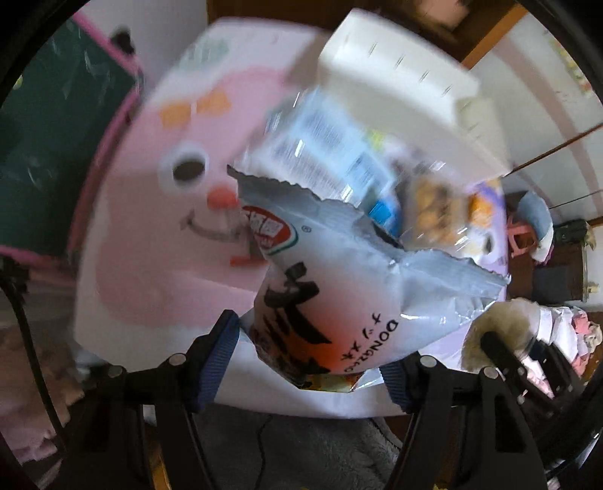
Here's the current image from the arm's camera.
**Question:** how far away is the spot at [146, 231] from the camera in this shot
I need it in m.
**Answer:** roughly 0.226 m

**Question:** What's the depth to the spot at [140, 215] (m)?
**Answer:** roughly 0.227 m

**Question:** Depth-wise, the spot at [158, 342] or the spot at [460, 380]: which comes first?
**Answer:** the spot at [460, 380]

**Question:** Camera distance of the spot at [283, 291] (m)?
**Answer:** roughly 0.080 m

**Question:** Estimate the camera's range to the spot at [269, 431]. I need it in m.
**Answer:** roughly 0.206 m

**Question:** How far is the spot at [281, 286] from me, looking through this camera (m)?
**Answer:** roughly 0.080 m

